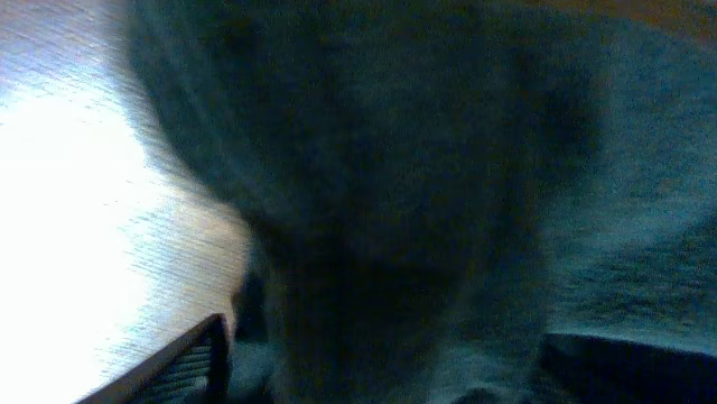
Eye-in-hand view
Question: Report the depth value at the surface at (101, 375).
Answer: 11.4 cm.

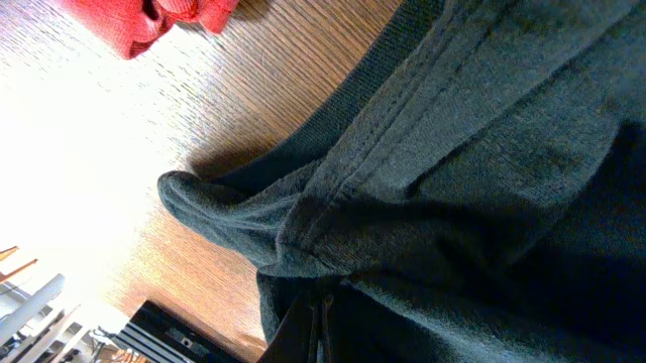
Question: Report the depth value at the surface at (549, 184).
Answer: 10.3 cm.

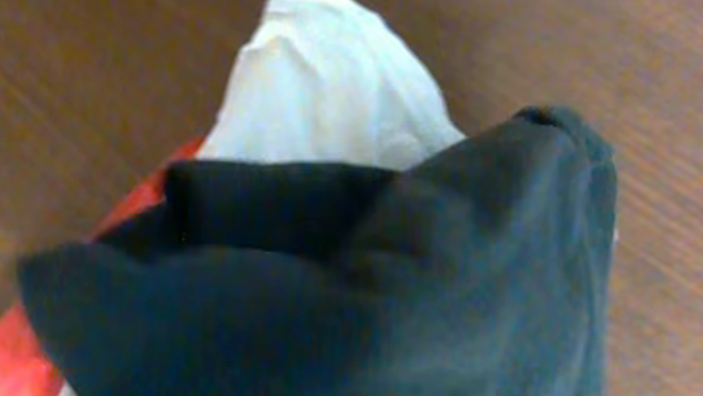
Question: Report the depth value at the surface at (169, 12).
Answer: 32.7 cm.

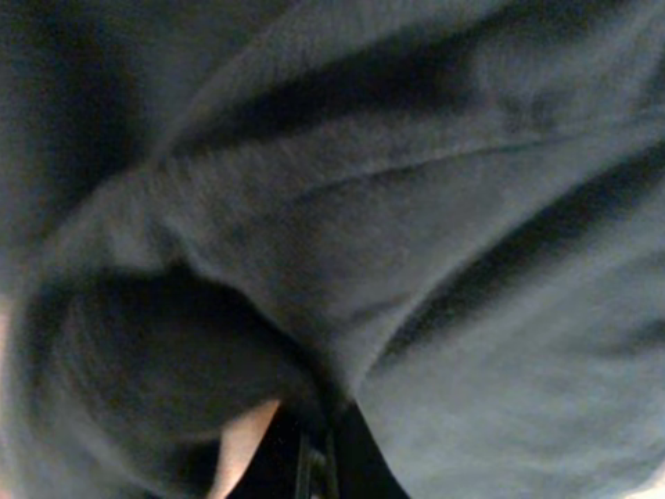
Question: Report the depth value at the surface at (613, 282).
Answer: 13.7 cm.

